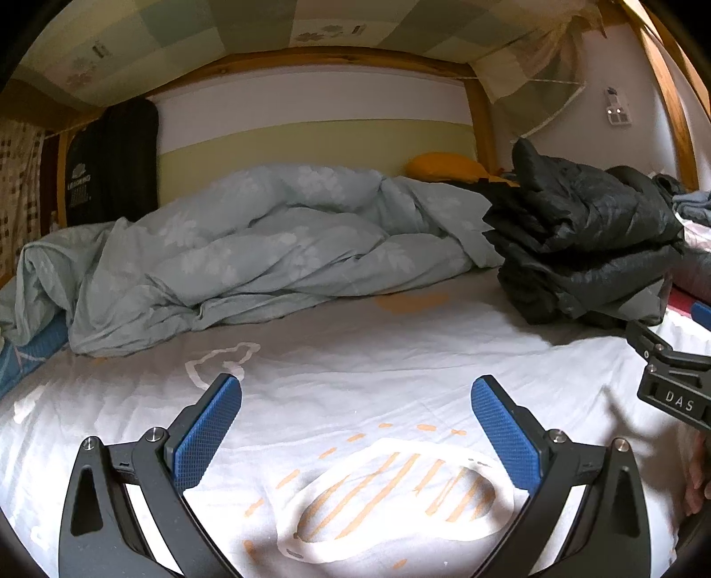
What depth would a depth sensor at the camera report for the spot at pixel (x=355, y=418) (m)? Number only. 0.223
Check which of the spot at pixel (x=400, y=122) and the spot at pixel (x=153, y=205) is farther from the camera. spot at pixel (x=400, y=122)
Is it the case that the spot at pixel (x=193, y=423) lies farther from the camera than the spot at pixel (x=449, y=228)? No.
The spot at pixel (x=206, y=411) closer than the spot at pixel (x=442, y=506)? Yes.
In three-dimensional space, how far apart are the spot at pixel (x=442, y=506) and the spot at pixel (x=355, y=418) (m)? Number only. 0.114
